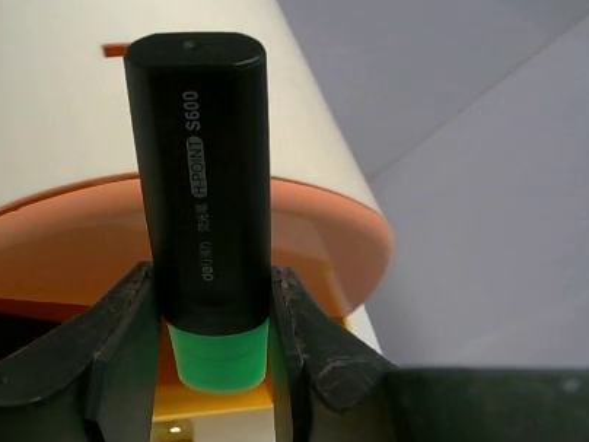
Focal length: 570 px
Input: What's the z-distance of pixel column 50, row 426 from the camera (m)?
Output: about 0.063 metres
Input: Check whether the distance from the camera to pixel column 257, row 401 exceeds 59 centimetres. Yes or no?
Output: no
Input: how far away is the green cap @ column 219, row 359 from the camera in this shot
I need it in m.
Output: about 0.139 metres
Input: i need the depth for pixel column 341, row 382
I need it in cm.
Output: about 7.6 centimetres
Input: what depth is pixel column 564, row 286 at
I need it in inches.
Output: about 22.4 inches
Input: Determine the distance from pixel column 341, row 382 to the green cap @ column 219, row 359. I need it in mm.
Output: about 70 millimetres
